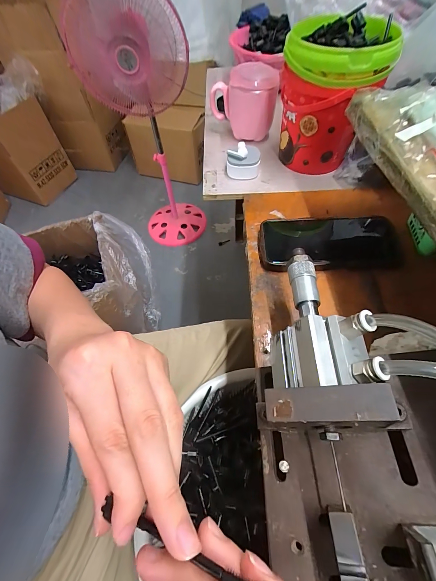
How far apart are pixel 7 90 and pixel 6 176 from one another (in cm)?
40.9

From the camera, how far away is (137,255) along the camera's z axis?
0.86 m

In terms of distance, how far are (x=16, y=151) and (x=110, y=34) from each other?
41.21 inches

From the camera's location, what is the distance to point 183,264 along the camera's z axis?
125.8 cm

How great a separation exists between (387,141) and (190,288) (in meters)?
1.00

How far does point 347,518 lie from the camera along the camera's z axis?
15.0 cm

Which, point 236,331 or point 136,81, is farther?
point 136,81

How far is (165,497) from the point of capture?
10.8 centimetres

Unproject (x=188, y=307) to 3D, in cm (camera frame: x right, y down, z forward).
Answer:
(-13.1, 7.8, 113.9)

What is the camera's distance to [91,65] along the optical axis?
800 millimetres

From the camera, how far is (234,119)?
54.4 cm

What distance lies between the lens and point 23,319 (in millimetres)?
250

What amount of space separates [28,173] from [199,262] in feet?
3.60

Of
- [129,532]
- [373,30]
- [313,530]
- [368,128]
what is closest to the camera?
[129,532]

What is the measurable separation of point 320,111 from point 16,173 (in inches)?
65.69

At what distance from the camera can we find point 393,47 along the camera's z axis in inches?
12.25

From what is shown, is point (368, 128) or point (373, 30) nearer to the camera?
point (368, 128)

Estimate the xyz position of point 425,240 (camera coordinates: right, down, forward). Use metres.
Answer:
(0.250, -0.059, 0.325)

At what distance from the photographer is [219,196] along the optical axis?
16.56 inches

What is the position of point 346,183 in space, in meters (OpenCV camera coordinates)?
(0.202, -0.166, 0.421)

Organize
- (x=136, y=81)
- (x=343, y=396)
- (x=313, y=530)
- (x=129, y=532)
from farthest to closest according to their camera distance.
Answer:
(x=136, y=81)
(x=313, y=530)
(x=343, y=396)
(x=129, y=532)

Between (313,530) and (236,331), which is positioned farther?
(236,331)

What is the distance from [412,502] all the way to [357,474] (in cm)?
3.2
